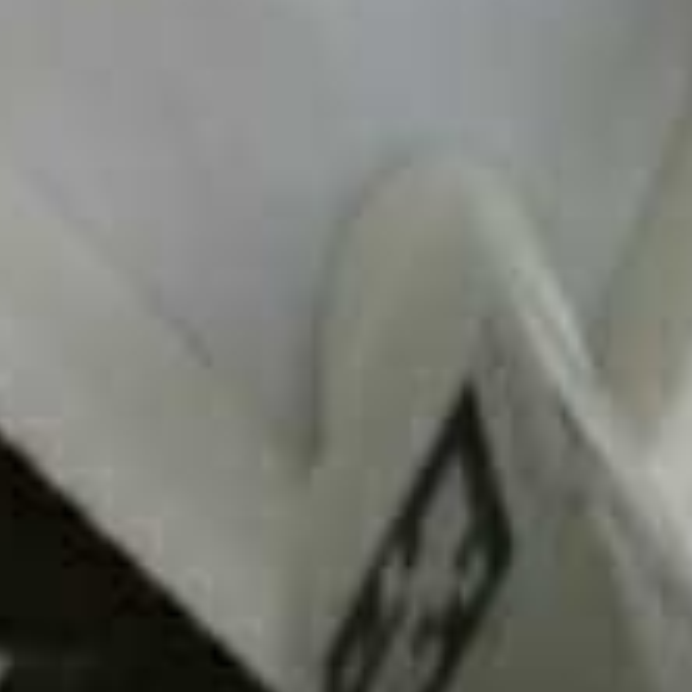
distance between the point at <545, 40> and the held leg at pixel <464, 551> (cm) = 7.0
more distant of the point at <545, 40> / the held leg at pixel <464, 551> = point at <545, 40>
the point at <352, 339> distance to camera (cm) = 12.4
